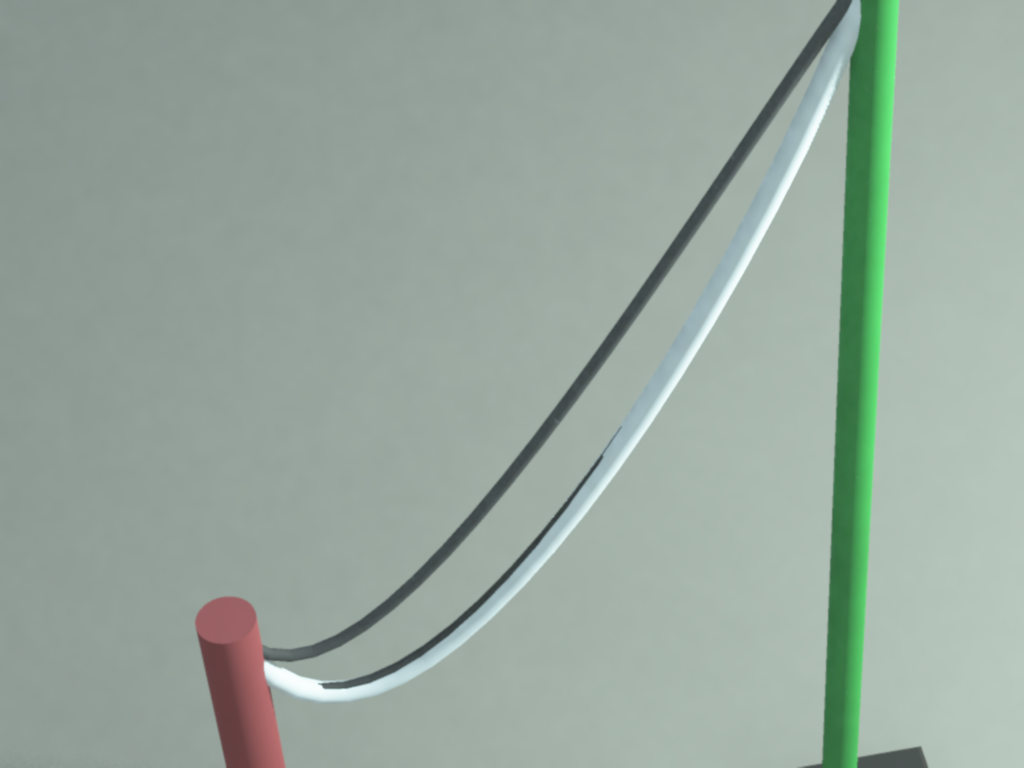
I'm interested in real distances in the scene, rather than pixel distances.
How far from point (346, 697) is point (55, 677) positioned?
236 mm

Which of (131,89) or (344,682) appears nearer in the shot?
(344,682)

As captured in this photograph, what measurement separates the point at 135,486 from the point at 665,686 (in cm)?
25.8

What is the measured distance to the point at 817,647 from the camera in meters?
1.114

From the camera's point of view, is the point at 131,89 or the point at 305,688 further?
the point at 131,89

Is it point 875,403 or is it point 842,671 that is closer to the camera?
point 875,403

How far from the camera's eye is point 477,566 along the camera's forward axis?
3.790 ft

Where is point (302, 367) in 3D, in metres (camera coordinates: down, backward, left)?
(-0.008, -1.245, 0.095)

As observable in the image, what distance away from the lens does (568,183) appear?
1.324 meters

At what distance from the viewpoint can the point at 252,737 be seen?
3.041 feet

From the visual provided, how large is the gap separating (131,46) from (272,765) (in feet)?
1.897

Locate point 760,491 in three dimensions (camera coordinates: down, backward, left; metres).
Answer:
(0.046, -1.176, -0.107)

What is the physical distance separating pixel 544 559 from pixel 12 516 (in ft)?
1.217

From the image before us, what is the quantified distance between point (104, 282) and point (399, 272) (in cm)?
14.0

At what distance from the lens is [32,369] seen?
125.4cm

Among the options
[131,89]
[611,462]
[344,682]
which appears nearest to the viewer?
[611,462]

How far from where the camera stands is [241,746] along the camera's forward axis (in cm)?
93.0

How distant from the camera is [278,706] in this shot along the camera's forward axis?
43.64 inches

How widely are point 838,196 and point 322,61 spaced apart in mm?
281

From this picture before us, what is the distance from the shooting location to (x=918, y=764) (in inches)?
41.42

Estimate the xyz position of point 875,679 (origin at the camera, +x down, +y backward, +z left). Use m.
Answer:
(0.119, -1.101, -0.146)

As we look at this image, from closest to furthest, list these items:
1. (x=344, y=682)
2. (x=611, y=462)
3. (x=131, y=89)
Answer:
(x=611, y=462), (x=344, y=682), (x=131, y=89)

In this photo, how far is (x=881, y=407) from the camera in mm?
1207
